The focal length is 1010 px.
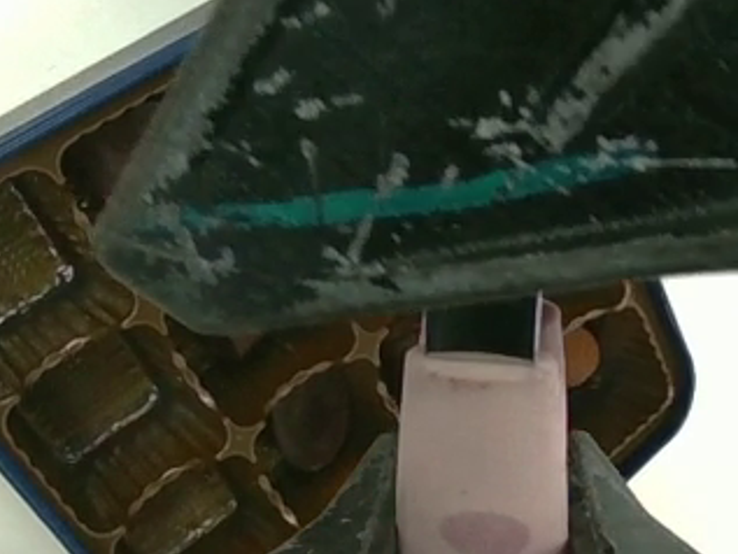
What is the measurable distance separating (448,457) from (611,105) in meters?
0.053

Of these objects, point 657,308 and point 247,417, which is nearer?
point 247,417

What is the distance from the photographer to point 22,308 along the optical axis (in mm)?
281

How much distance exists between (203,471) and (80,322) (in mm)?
68

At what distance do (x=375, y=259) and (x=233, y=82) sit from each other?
1.6 cm

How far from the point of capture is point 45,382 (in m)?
0.286

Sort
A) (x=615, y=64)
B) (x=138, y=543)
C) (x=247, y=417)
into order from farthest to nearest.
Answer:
(x=138, y=543) → (x=247, y=417) → (x=615, y=64)

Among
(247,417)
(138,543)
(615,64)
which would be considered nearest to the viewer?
(615,64)

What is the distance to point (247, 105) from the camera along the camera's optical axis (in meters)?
0.076

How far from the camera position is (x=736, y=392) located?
1.373ft

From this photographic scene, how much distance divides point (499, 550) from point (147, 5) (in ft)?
0.732

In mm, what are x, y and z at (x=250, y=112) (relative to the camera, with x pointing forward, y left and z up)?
(76, 8, 12)

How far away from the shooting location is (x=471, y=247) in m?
0.076

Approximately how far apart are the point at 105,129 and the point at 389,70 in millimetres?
202

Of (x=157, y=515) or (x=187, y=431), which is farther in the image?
(x=157, y=515)

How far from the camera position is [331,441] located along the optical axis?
1.006 ft

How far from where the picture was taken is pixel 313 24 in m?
0.072

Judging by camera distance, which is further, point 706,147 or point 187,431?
point 187,431

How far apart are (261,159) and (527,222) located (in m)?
0.020

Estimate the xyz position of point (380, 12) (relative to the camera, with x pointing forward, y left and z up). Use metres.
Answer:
(0.071, -0.001, 0.018)

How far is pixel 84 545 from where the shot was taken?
0.801 ft

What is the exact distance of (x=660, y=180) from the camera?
0.233 ft

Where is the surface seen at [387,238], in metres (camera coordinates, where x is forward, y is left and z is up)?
(0.077, -0.002, 0.003)
